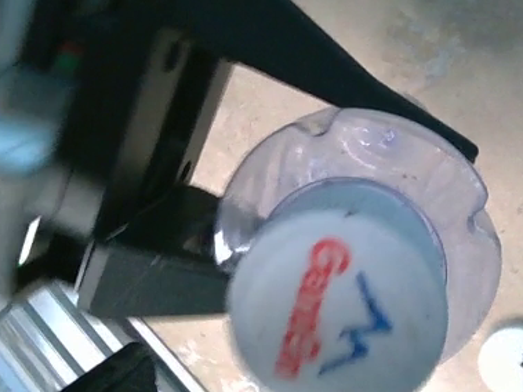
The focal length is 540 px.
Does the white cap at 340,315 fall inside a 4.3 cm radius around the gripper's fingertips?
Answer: Yes.
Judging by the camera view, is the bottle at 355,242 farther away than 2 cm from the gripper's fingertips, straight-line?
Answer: Yes.
